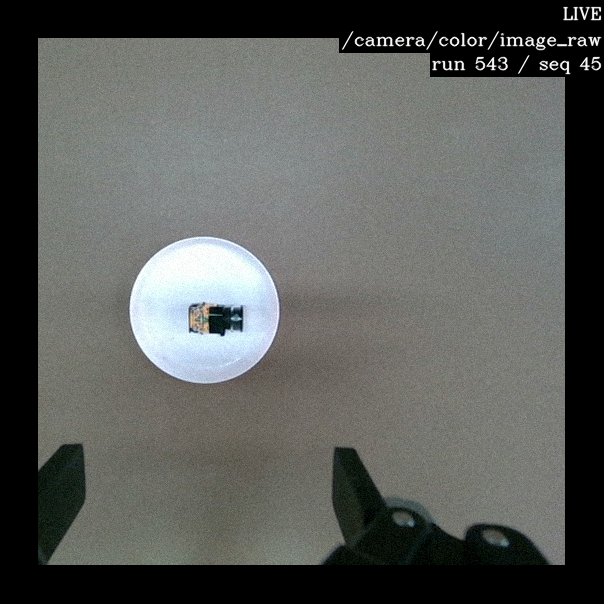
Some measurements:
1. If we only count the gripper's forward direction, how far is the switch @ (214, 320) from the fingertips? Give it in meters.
0.356 m.
